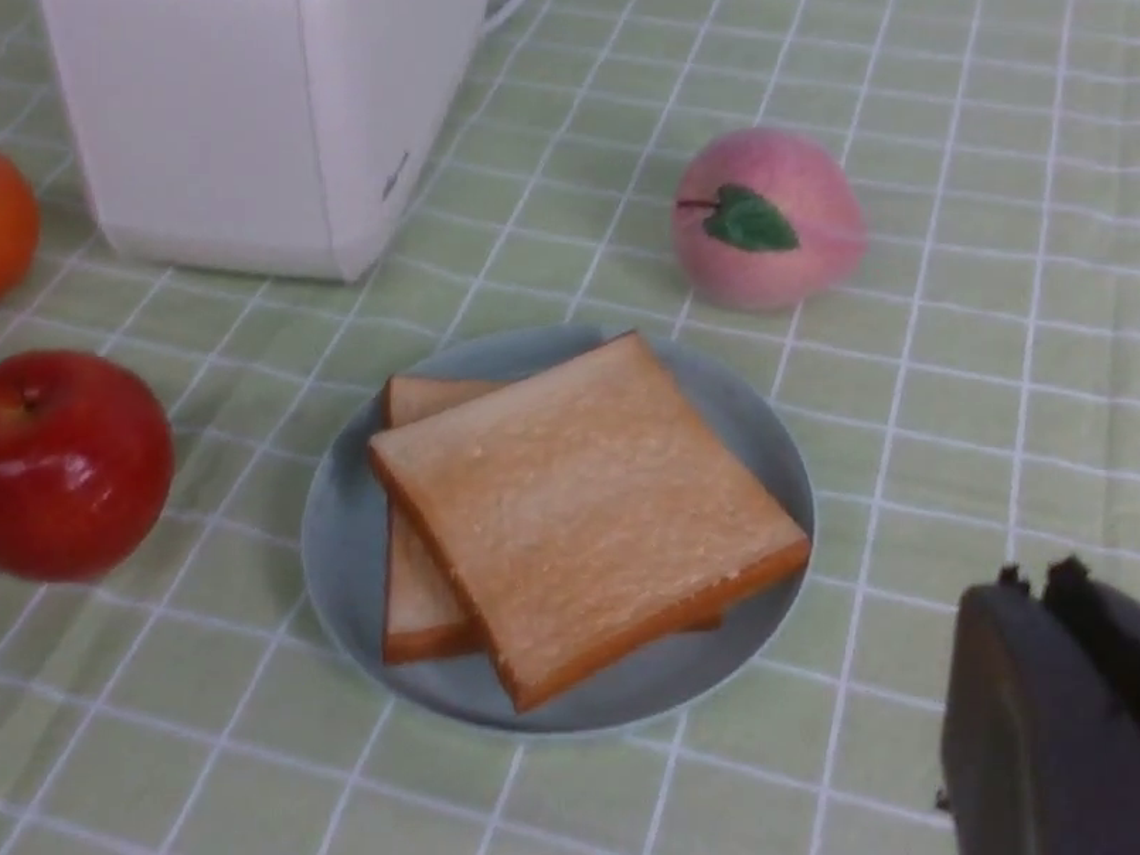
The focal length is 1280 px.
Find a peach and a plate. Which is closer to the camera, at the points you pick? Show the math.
Peach: pixel (766, 222), depth ≈ 51.4 cm
Plate: pixel (684, 666), depth ≈ 43.8 cm
Comparison: 43.8 < 51.4
Closer to the camera: plate
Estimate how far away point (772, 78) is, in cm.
69.8
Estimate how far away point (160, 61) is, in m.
0.506
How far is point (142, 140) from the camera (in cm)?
53.4
